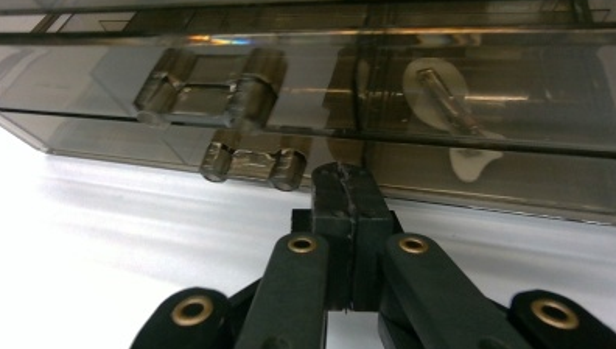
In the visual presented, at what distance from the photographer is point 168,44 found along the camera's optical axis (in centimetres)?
7.5

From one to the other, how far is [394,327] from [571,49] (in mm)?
59

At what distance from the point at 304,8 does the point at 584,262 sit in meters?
0.102

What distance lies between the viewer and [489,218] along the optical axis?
0.106m

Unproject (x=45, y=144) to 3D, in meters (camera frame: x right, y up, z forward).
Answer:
(-0.116, 0.013, 0.150)

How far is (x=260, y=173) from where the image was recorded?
10.9cm

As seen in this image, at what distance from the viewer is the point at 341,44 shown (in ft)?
0.214

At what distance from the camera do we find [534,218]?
0.103m

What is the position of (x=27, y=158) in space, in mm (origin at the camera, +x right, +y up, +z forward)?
(-137, 8, 164)

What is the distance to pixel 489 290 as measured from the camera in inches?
3.79

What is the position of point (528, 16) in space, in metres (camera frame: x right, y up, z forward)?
(0.036, 0.026, 0.055)

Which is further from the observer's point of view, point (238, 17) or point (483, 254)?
point (483, 254)

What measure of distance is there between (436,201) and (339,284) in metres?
0.055

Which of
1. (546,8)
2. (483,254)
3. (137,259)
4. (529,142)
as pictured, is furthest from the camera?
(137,259)

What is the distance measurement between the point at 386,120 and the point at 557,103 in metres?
0.035

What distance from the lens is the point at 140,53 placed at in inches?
3.16

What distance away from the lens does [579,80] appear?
0.201ft

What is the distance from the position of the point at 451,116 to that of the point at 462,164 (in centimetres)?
2.1

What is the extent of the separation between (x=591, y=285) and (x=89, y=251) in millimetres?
167

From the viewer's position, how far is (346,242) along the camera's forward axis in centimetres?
7.0

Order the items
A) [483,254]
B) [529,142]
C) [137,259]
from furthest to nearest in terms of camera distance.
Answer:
[137,259] → [483,254] → [529,142]

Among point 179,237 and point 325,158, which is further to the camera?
point 179,237
